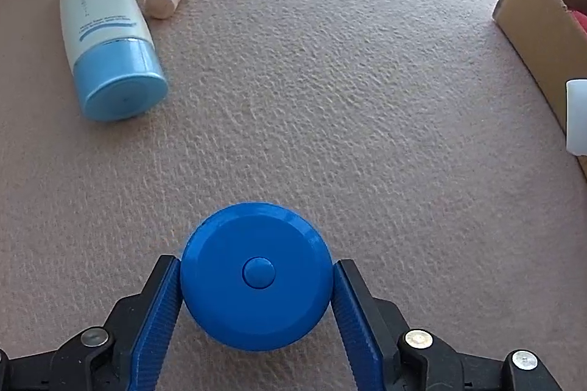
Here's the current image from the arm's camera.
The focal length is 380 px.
[request] To carry the blue cap @ (120, 79) over to the round blue lid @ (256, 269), should the arm head toward the left side of the frame?
[reply] no
[request] Scanning upward from the bottom edge of the image, which of the blue cap @ (120, 79) or the round blue lid do you hit last?
[reply] the blue cap
[request] To grab the blue cap @ (120, 79), should the gripper move toward the right or left side of the image?
[reply] left
